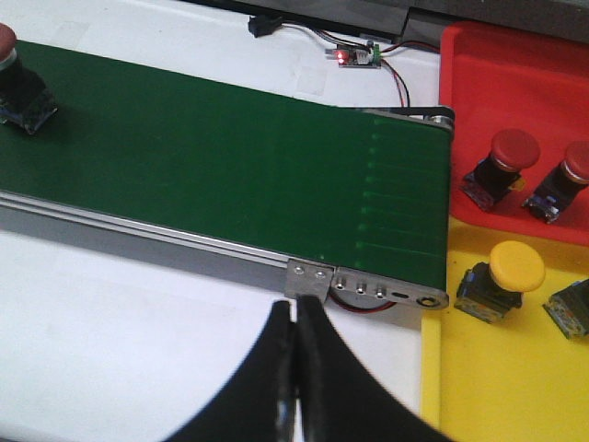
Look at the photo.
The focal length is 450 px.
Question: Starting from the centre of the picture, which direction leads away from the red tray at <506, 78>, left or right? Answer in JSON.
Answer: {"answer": "left"}

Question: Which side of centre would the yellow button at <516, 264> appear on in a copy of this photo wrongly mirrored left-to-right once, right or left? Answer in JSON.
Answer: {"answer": "left"}

